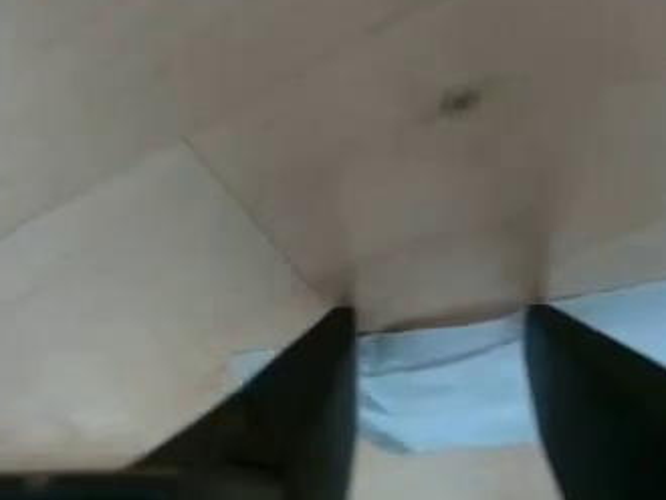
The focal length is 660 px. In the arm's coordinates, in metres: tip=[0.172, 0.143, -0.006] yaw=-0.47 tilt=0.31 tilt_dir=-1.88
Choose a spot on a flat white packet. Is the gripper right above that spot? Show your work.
Flat white packet: pixel (445, 380)
Spot straight below the gripper: (437, 328)
Error right in the picture ~ 0.002 m
Error up in the picture ~ -0.010 m
Picture right, in the arm's axes = (cos(yaw), sin(yaw)) = (cos(-0.47), sin(-0.47)) = (0.892, -0.453)
Picture up, in the arm's axes = (-sin(yaw), cos(yaw)) = (0.453, 0.892)
Move = error right * picture right + error up * picture up = 0.002 * (0.892, -0.453) + (-0.010) * (0.453, 0.892) = (-0.003, -0.010) m
New position = tip + move = (0.172, 0.143) + (-0.003, -0.010) = (0.169, 0.133) m
Length of the move = sqrt((-0.003)**2 + (-0.010)**2) = 0.010 m
Lined up (within 0.02 m)? 0.010 < 0.02, so yes
